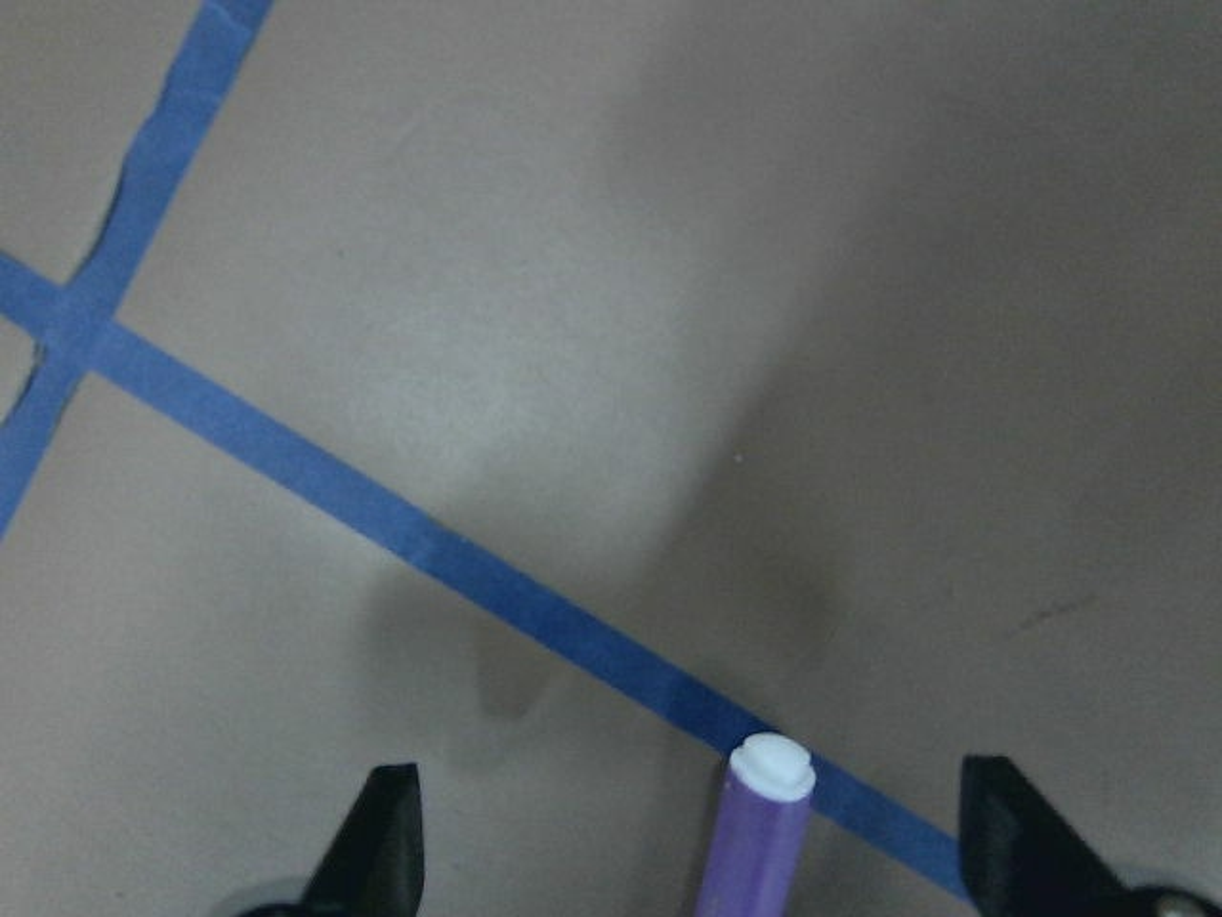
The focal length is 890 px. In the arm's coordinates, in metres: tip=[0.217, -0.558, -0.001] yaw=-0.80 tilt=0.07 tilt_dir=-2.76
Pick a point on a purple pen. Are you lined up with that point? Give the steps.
Purple pen: pixel (770, 778)
Where the gripper would land: (683, 758)
Gap right in the picture ~ 0.015 m
Gap up in the picture ~ 0.002 m
Picture right, in the arm's axes = (cos(yaw), sin(yaw)) = (cos(-0.80), sin(-0.80)) = (0.697, -0.717)
Picture up, in the arm's axes = (-sin(yaw), cos(yaw)) = (0.717, 0.697)
Move = gap right * picture right + gap up * picture up = 0.015 * (0.697, -0.717) + 0.002 * (0.717, 0.697) = (0.012, -0.009) m
Target = tip + move = (0.217, -0.558) + (0.012, -0.009) = (0.229, -0.567) m
Distance to move = sqrt(0.012**2 + (-0.009)**2) = 0.015 m
Lined up (within 0.02 m)? 0.015 < 0.02, so yes
